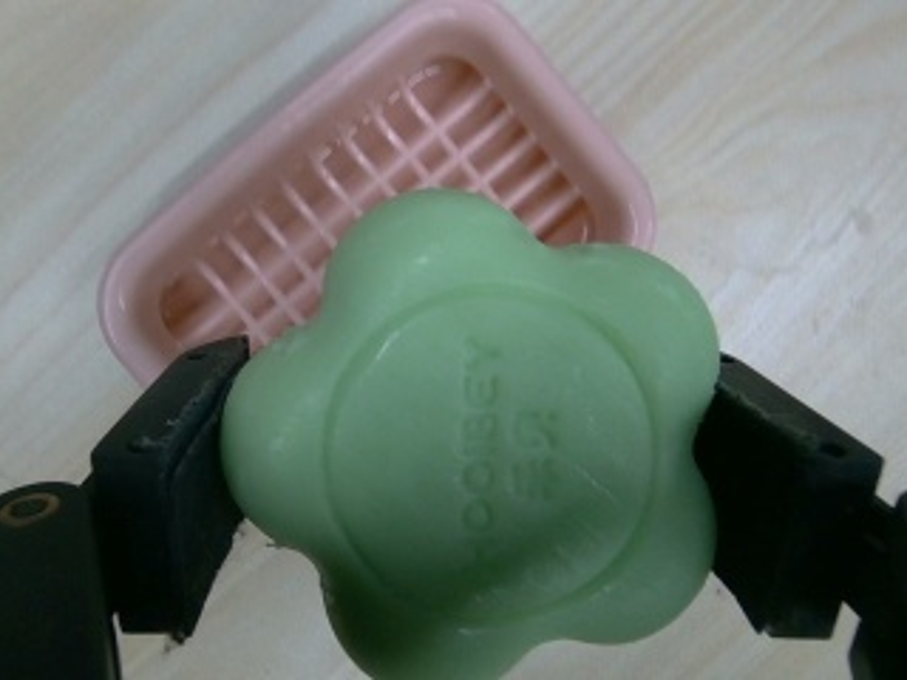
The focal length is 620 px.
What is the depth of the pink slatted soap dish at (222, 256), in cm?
14.6
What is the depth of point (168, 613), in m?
0.07
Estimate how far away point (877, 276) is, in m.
0.18
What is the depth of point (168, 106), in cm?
17.2
